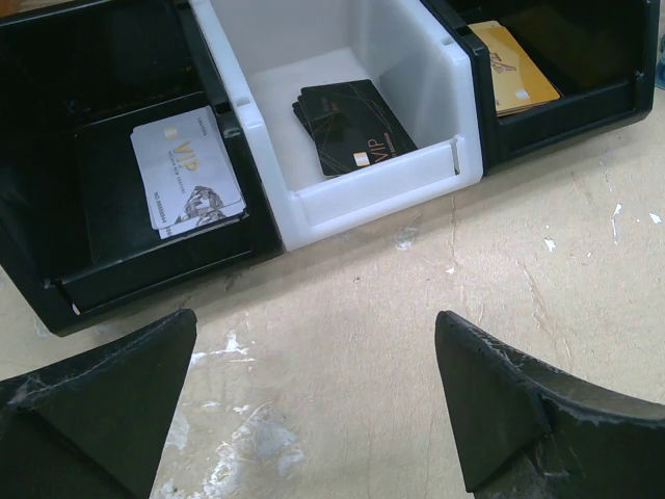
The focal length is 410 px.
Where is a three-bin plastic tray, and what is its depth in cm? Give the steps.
Position in the image: (364, 192)
Edges: (242, 125), (459, 45)
Size in pixels = sqrt((459 - 242)^2 + (125 - 45)^2) = 231 px
True size: about 11.9 cm
Depth = focal length * true size / size in pixels = 410 * 11.9 / 231 = 21.1 cm
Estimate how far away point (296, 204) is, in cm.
20.6
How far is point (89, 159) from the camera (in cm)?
27.6
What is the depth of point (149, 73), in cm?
28.0
